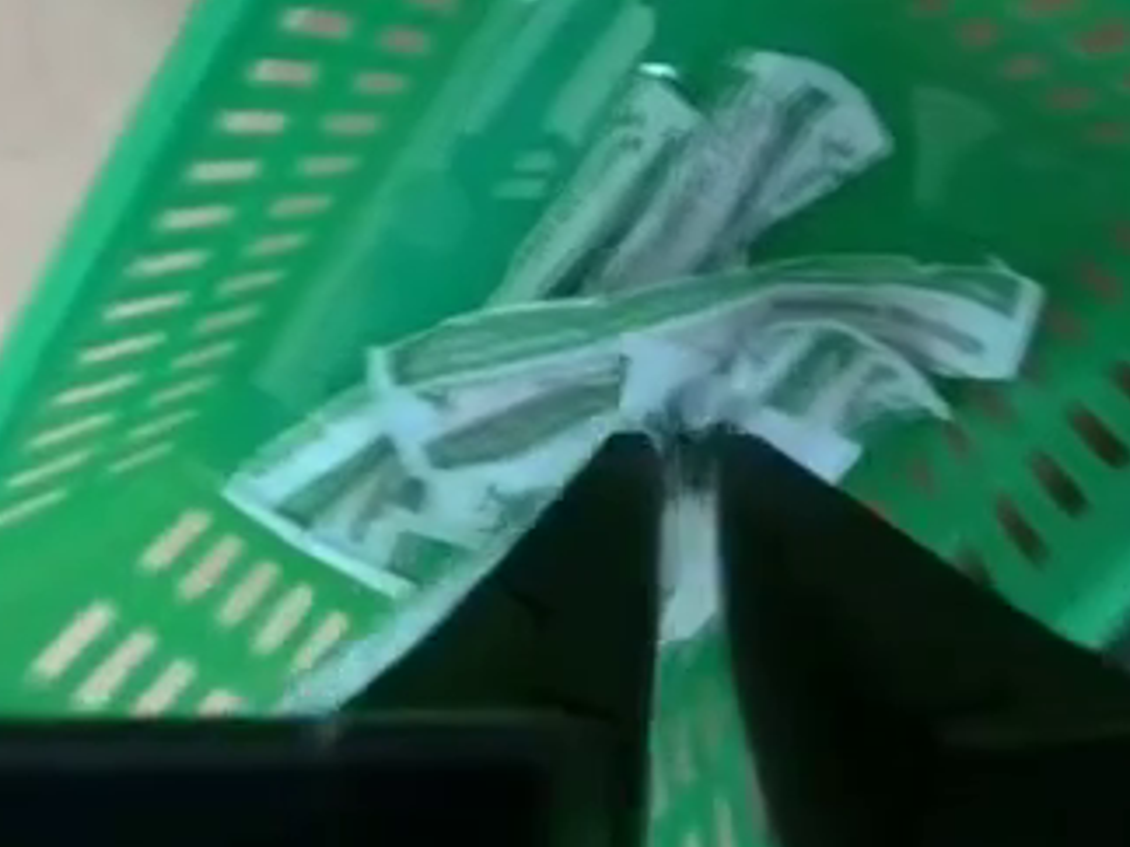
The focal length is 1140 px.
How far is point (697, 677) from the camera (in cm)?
17.3
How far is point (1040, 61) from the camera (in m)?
0.135
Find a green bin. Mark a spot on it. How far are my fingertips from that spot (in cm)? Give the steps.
Where the fingertips would meet: pixel (678, 473), depth ≈ 11.0 cm
Green bin: pixel (390, 50), depth ≈ 15.1 cm
Forward = object depth - fingertip depth = 15.1 - 11.0 = 4.1 cm
Right of the fingertips ≈ -3.4 cm
Down from the fingertips ≈ -4.9 cm
Straight-line distance = √(forward² + right² + down²) = √(4.1² + (-3.4)² + (-4.9)²) = 7.2 cm
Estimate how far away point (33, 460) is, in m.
0.141
